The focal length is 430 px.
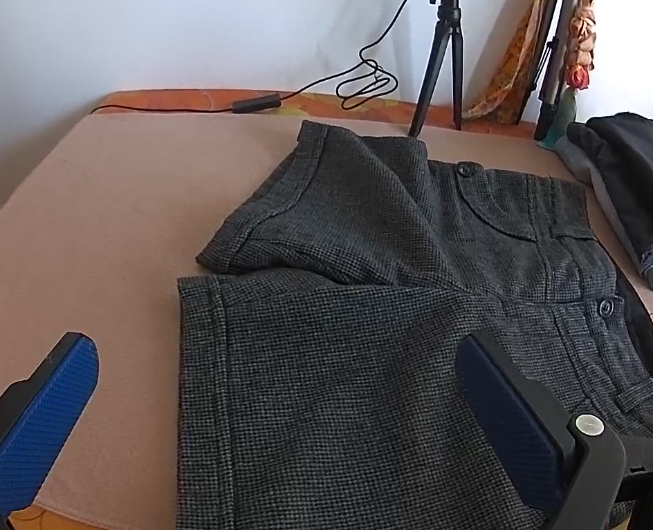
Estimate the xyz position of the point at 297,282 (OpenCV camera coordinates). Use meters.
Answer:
(-0.020, 0.013, 0.298)

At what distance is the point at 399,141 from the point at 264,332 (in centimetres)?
26.3

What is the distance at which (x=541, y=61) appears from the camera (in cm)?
53.1

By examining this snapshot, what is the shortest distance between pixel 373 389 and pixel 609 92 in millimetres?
689

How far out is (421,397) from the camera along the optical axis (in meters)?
0.253

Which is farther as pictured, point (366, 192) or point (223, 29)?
point (223, 29)

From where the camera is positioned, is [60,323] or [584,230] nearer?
[60,323]

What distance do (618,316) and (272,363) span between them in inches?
11.85

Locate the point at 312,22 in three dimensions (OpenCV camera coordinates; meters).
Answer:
(-0.014, -0.339, 0.535)

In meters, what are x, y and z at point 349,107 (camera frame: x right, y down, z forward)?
(0.036, -0.221, 0.578)

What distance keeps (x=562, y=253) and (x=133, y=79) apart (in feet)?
2.086

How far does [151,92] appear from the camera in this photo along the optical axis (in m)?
0.584

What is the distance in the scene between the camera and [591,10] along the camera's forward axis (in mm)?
422

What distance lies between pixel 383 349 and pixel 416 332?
26 mm

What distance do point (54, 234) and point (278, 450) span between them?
0.280m

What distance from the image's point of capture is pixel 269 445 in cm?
22.8

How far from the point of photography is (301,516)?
0.198m

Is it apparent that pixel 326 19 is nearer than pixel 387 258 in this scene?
No

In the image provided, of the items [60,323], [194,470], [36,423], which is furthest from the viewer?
[60,323]

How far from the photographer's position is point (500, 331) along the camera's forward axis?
0.288 m

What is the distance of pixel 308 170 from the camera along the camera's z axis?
0.422m

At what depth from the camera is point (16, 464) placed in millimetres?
60

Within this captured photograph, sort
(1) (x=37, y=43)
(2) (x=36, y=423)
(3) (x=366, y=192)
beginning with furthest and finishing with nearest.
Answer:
(1) (x=37, y=43)
(3) (x=366, y=192)
(2) (x=36, y=423)
